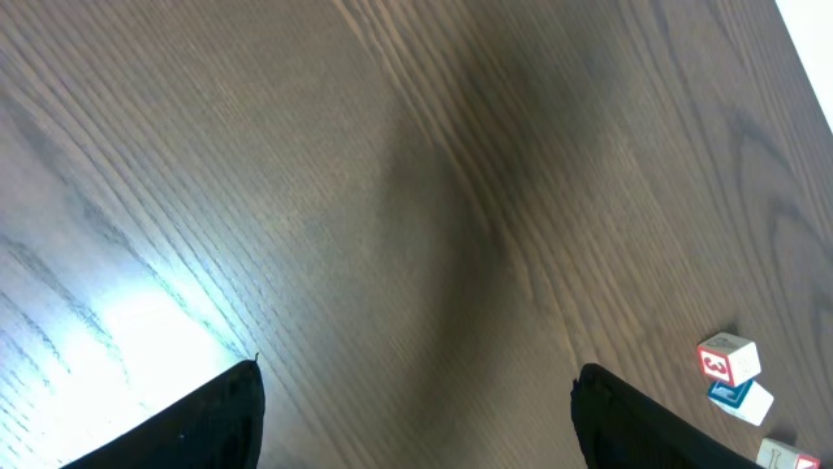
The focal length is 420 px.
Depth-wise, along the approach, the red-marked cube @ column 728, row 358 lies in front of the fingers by 0.198 m.
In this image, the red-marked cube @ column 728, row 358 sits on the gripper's right.
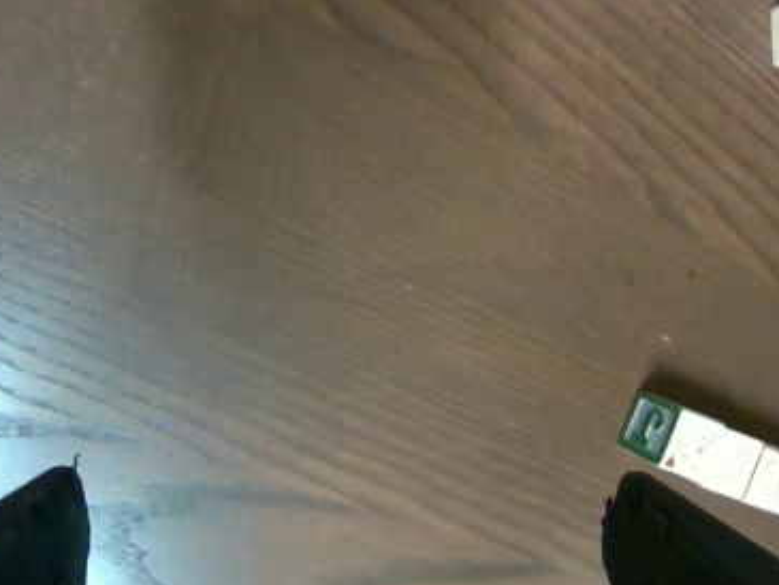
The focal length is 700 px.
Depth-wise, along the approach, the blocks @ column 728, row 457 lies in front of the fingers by 0.184 m.
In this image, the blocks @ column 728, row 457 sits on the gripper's right.
